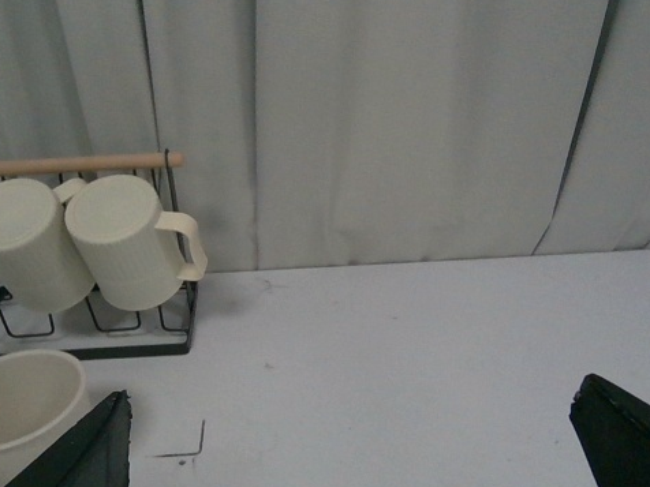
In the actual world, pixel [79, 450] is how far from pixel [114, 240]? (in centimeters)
35.0 cm

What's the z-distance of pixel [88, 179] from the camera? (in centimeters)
50.2 cm

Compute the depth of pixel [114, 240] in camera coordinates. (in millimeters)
402 mm

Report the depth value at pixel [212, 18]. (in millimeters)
476 mm

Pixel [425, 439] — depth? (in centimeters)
42.2 cm

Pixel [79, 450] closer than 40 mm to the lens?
no

